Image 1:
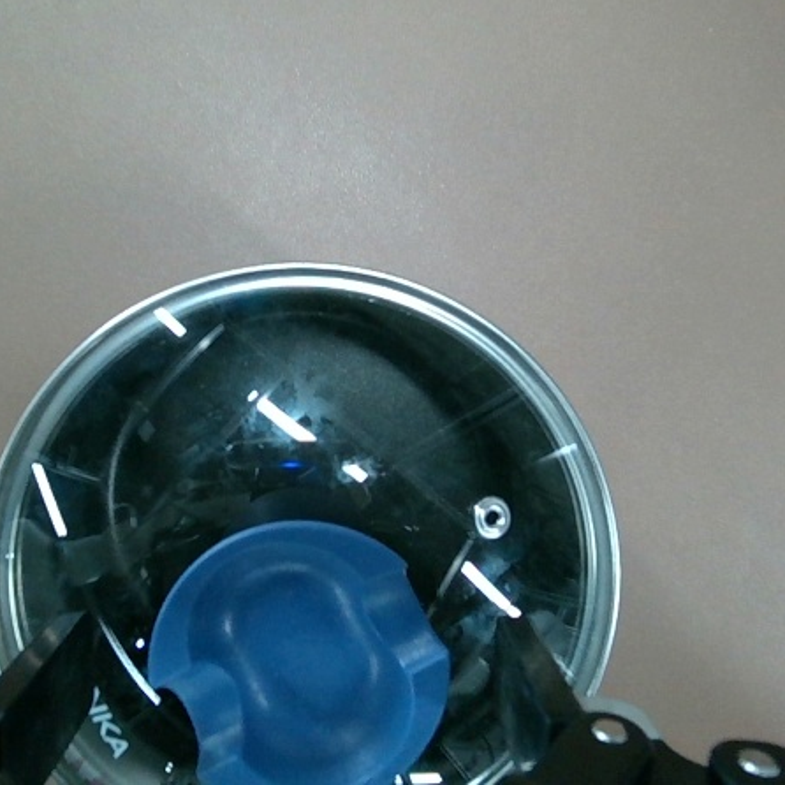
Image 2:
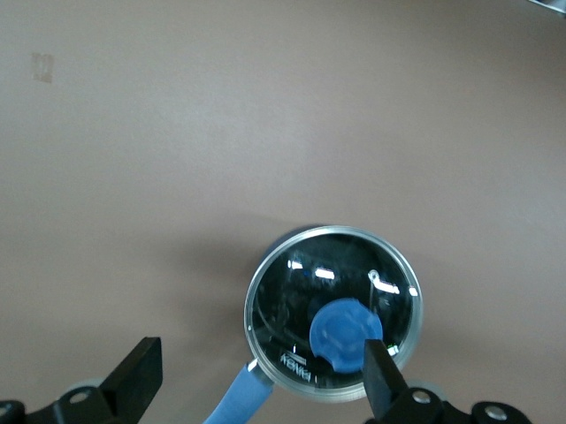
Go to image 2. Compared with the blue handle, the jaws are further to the right in the image.
